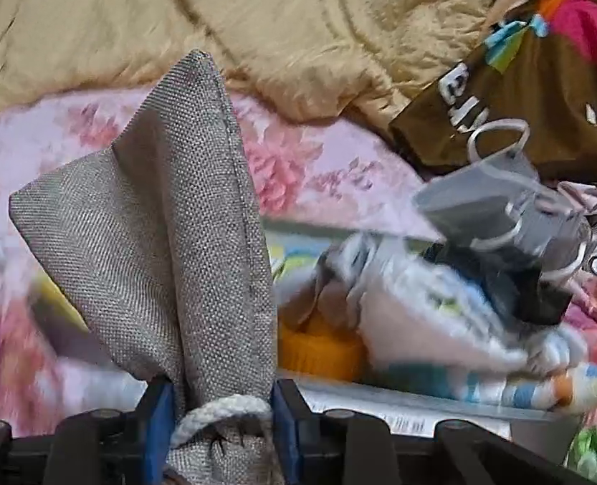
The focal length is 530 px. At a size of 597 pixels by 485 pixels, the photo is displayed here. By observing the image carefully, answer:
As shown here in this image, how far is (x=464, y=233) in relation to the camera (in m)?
0.29

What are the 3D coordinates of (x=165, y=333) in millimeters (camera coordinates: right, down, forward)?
(-36, 25, 142)

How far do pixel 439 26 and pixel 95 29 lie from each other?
0.53 m

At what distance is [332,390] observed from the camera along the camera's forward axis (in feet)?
0.84

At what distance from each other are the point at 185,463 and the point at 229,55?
708 mm

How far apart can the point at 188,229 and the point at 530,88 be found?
1.853 ft

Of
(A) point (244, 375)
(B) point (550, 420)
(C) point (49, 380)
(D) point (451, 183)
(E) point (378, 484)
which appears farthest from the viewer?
(D) point (451, 183)

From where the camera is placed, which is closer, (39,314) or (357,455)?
(357,455)

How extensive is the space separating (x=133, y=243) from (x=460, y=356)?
16.9 centimetres

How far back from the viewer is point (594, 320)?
0.38m

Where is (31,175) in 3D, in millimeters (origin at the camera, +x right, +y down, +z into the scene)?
(-306, -81, 556)

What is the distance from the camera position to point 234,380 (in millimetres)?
129

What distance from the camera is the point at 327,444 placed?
0.320 ft

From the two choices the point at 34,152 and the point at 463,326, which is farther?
the point at 34,152

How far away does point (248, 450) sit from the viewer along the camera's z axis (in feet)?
0.41

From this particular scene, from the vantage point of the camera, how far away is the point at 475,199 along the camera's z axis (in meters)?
0.27

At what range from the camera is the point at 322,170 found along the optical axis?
65.8 cm

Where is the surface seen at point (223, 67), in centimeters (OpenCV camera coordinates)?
(-10.3, -25.4, 73.7)

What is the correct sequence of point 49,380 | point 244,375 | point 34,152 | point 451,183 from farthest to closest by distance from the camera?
1. point 34,152
2. point 451,183
3. point 49,380
4. point 244,375

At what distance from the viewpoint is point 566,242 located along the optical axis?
0.26 metres

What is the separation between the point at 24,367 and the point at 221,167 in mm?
196

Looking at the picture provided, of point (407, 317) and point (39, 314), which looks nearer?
point (407, 317)
